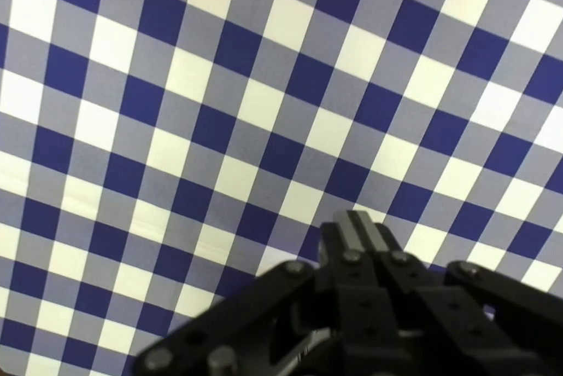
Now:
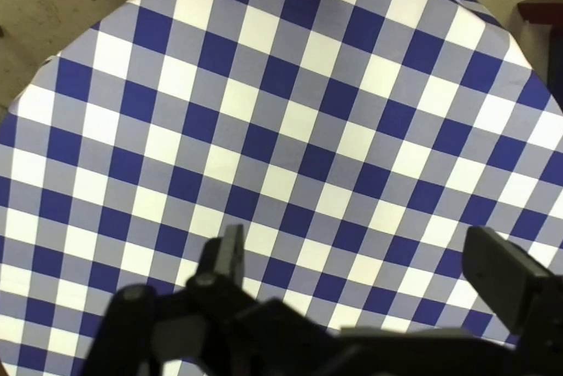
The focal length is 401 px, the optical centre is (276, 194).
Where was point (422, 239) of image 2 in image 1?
[472, 118]
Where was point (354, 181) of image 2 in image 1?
[389, 25]
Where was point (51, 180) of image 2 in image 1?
out of view
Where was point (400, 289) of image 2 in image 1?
[438, 187]
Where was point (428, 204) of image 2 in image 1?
[484, 66]
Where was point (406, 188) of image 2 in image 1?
[457, 40]
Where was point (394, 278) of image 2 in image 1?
[431, 172]
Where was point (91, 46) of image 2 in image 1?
out of view
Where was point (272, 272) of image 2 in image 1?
[273, 155]
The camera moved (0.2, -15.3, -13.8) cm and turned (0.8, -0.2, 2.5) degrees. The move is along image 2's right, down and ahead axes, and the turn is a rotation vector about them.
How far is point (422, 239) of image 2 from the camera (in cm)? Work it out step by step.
In image 1: (472, 118)
Lens distortion: small
Corrected for the turn = (472, 118) rotated by (-0.8, 0.2, -2.5) degrees = (470, 115)
Disparity in y = 115 - 239 = -124 px
Pixels from centre = 115 - 194 = -79 px
Depth = (focal length * move down - pixels from centre * move ahead) / disparity = (401 * (-15.3) - (-79) * (-13.8)) / (-124) = (-6135.3 - 1090.2) / (-124) = -7225.5 / (-124) = 58.3 cm
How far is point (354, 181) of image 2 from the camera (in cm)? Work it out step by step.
In image 1: (389, 25)
Lens distortion: small
Corrected for the turn = (389, 25) rotated by (-0.8, 0.2, -2.5) degrees = (383, 27)
Disparity in y = 27 - 181 = -154 px
Pixels from centre = 27 - 194 = -167 px
Depth = (focal length * move down - pixels from centre * move ahead) / disparity = (401 * (-15.3) - (-167) * (-13.8)) / (-154) = (-6135.3 - 2304.6) / (-154) = -8439.9 / (-154) = 54.8 cm
